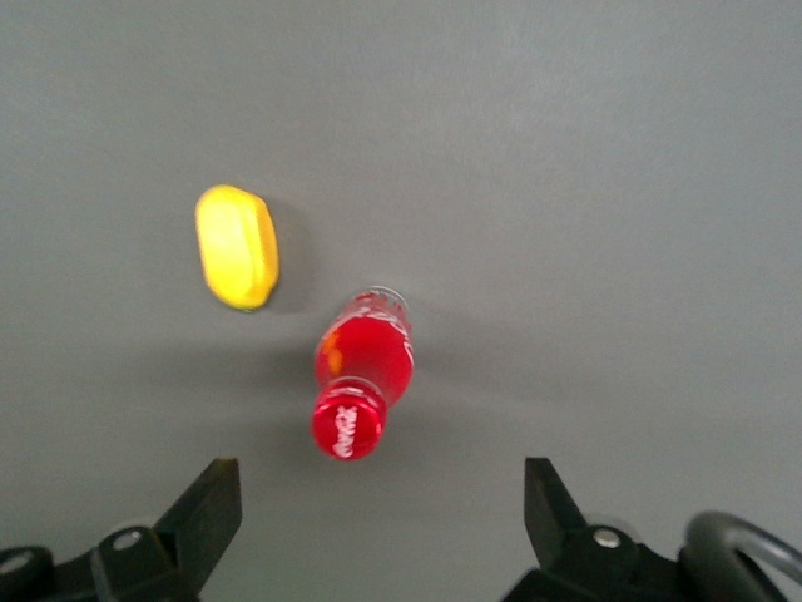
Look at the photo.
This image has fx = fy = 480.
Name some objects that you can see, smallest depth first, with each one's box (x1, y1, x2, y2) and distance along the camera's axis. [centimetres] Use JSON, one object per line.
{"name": "red plastic bottle", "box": [312, 287, 414, 460], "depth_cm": 16.9}
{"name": "yellow plastic object", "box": [195, 184, 279, 310], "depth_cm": 29.6}

